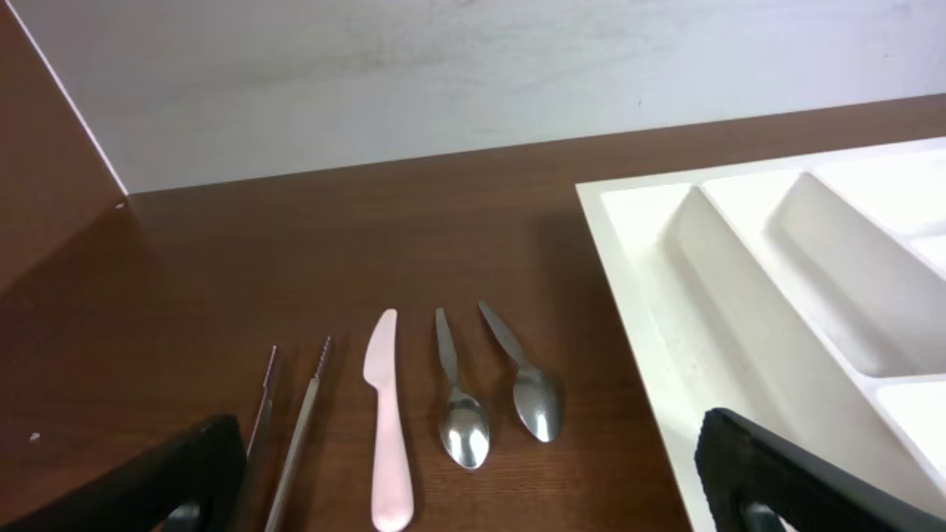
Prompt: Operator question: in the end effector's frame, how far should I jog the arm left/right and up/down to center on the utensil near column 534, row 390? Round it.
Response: Right 4 cm, down 12 cm

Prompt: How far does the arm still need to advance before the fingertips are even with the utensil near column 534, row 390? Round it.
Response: 15 cm

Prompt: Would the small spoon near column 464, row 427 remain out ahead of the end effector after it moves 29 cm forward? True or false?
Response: False

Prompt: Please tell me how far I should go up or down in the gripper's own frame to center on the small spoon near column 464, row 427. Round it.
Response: Down 13 cm

